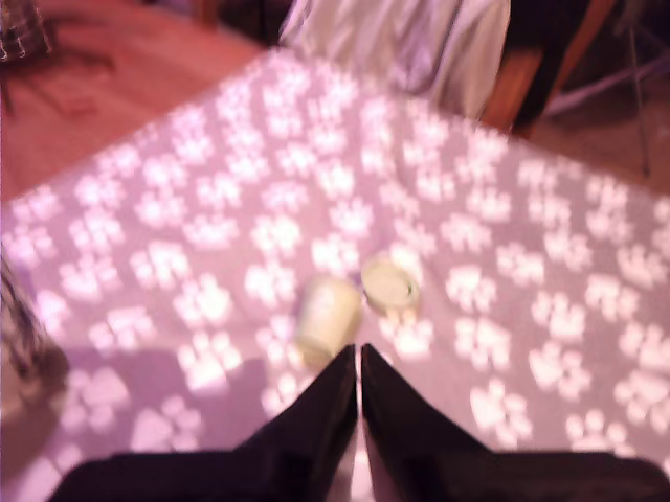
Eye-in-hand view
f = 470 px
The cup at (x=329, y=319): how wide? About 3.2 centimeters, judging by the image.
I'm trying to figure out if the paw-print cloth or the cup at (x=329, y=319) is closer to the camera. Which? The cup, it seems.
Length of the cup at (x=329, y=319)? That's around 4.8 centimeters.
